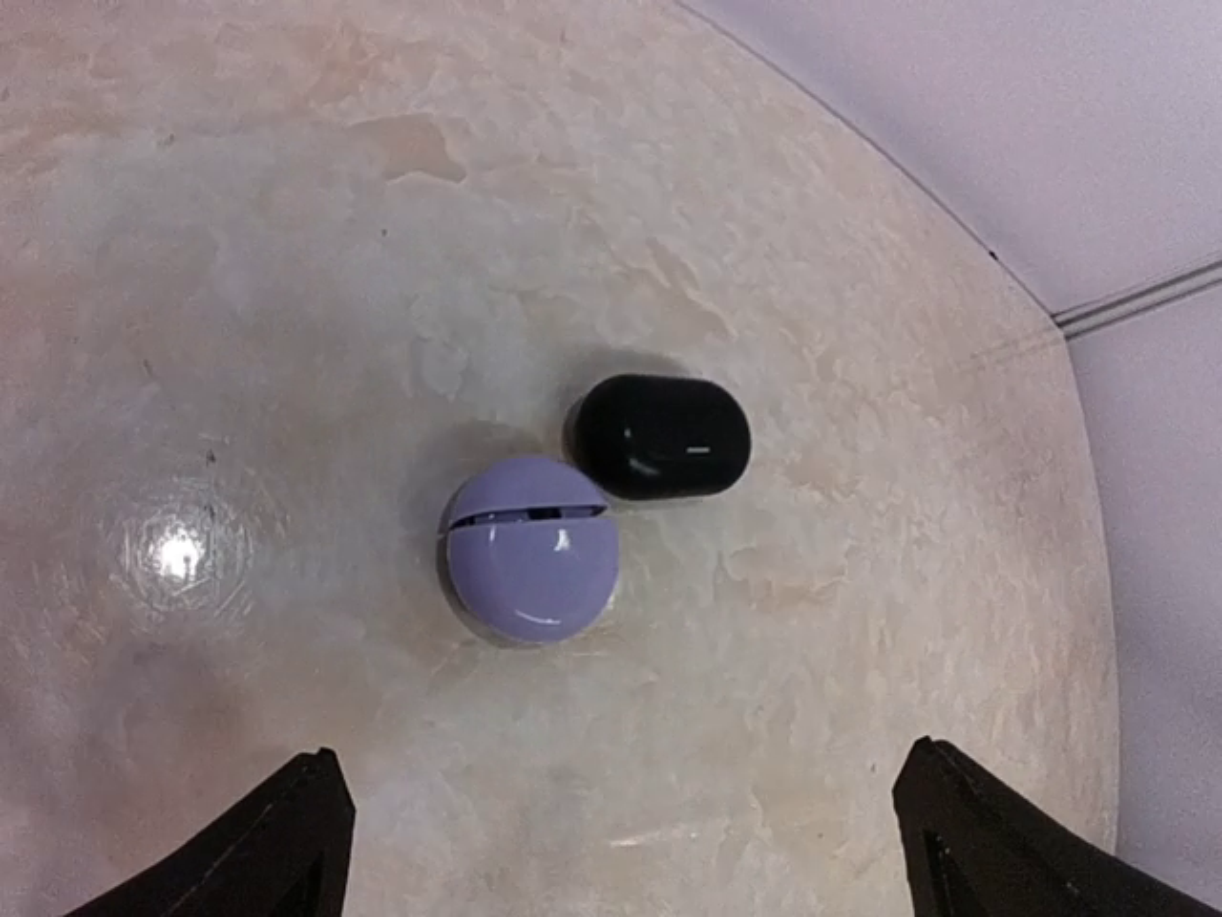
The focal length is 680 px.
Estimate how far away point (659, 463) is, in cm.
20.0
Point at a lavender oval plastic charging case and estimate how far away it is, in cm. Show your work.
Pixel: (531, 545)
Opposite edges: (490, 467), (573, 633)
Size in the image = √((573 - 490)² + (633 - 467)²) = 186 px
True size ≈ 4.8 cm
Depth = focal length · true size / size in the image = 680 · 4.8 / 186 = 17.5 cm
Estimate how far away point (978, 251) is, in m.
0.532
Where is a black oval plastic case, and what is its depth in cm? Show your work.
Pixel: (652, 438)
Opposite edges: (658, 377), (658, 497)
Size in the image = 497 - 377 = 120 px
True size ≈ 3.8 cm
Depth = focal length · true size / size in the image = 680 · 3.8 / 120 = 21.5 cm
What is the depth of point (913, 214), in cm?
44.8
